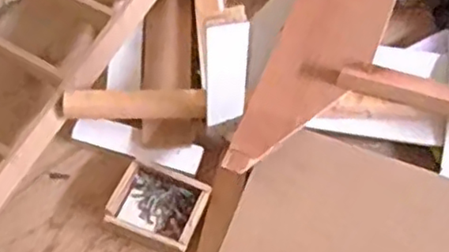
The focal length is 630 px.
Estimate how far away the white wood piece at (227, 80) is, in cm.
71.6
